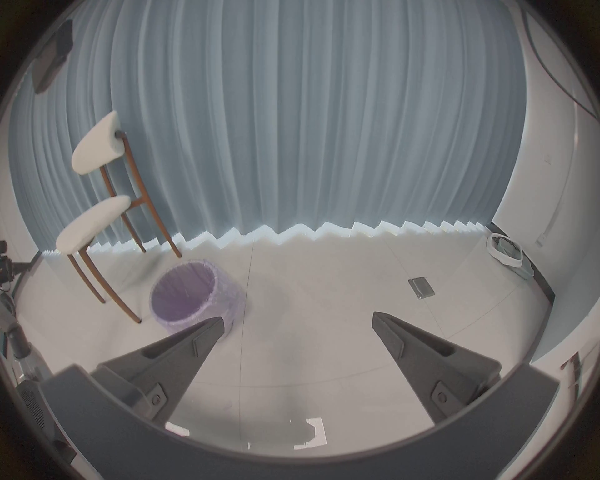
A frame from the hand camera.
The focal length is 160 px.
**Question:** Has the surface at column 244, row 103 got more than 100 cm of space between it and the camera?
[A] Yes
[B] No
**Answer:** [B] No

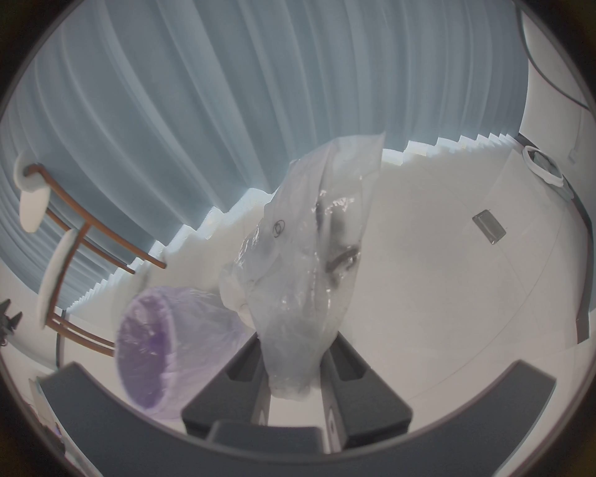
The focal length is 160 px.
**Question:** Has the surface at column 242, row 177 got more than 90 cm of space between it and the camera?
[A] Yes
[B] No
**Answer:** [B] No

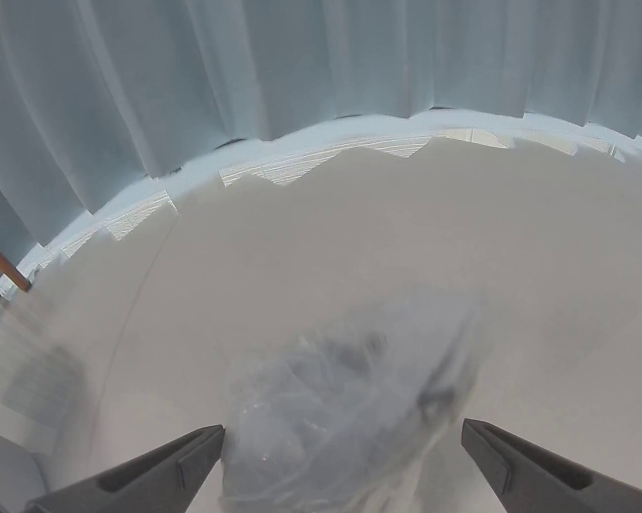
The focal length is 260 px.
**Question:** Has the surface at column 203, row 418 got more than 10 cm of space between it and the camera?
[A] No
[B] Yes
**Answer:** [B] Yes

